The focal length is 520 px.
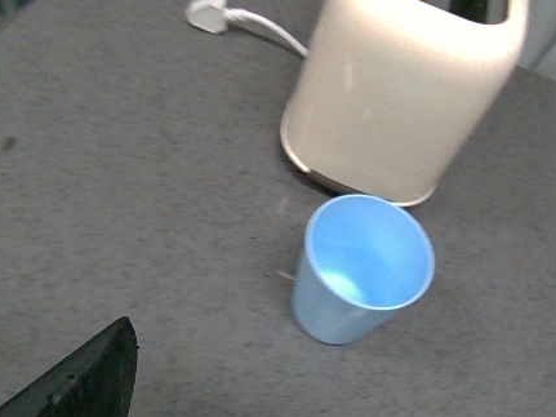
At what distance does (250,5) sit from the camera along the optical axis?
0.555 m

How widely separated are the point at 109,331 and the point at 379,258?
0.268m

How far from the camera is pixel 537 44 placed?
23.04 inches

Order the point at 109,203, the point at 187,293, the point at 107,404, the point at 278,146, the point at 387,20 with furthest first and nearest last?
the point at 278,146 > the point at 109,203 > the point at 187,293 > the point at 387,20 > the point at 107,404

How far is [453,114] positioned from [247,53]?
9.42 inches

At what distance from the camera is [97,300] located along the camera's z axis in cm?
32.9

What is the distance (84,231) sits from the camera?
0.357m

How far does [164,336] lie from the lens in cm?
32.4

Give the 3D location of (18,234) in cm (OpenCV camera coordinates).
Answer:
(-17.2, 1.7, 34.6)

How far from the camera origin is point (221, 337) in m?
0.331

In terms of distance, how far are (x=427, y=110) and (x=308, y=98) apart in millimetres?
84

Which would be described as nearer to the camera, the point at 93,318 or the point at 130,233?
the point at 93,318

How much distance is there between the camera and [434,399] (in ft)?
1.100

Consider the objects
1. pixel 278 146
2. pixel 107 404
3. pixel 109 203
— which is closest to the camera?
pixel 107 404

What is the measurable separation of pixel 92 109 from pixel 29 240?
0.427 feet

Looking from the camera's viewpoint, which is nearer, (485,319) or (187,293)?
(187,293)

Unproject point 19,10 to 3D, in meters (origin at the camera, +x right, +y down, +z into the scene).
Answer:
(-0.231, -0.176, 0.482)

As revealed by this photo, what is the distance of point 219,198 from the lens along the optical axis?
0.397 metres

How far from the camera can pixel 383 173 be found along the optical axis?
1.261 feet

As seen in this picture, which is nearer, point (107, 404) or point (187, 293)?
point (107, 404)

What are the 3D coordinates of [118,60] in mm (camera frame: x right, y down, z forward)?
(-140, -129, 466)

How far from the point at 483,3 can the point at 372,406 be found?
0.922ft

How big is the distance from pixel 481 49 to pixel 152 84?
0.274 metres
